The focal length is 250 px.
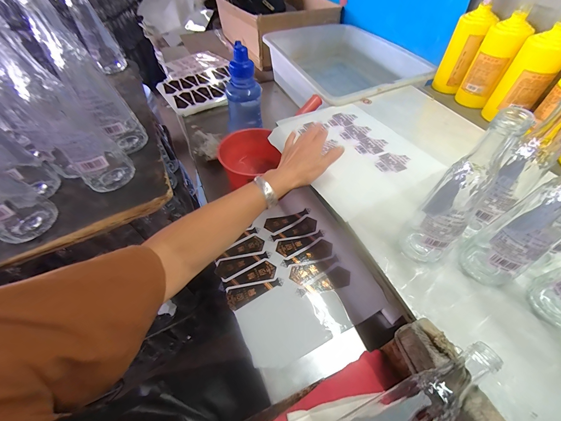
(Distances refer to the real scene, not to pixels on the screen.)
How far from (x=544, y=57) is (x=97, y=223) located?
0.839 meters

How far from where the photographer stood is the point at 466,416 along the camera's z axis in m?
0.244

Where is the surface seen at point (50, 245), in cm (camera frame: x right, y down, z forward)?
(-29.9, 4.6, 33.0)

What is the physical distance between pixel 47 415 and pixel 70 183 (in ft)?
1.135

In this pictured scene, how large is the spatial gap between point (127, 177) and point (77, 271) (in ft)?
0.691

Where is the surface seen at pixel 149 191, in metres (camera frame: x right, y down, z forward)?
(-0.195, -0.028, 0.377)

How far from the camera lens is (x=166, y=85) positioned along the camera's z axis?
0.974 meters

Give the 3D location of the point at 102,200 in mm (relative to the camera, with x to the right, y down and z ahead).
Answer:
(-261, -15, 371)

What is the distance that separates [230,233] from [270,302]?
0.158m

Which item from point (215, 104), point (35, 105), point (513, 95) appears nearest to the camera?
point (35, 105)

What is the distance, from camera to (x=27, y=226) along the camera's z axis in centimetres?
33.8

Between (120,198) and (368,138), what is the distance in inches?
19.18

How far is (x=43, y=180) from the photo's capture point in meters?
0.395

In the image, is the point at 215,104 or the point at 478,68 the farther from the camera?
the point at 215,104

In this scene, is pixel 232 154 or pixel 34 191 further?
pixel 232 154

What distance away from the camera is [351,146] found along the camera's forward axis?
0.541m

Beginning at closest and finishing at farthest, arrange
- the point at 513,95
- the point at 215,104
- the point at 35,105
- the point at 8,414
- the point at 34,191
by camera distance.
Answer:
the point at 8,414
the point at 35,105
the point at 34,191
the point at 513,95
the point at 215,104

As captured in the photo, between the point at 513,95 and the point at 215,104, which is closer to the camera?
the point at 513,95

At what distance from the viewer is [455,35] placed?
24.55 inches

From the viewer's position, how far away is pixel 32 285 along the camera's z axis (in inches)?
7.32

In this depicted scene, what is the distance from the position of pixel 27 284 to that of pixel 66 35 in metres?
0.366

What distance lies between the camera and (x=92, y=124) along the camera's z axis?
1.258 ft

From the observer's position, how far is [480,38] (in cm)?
58.6
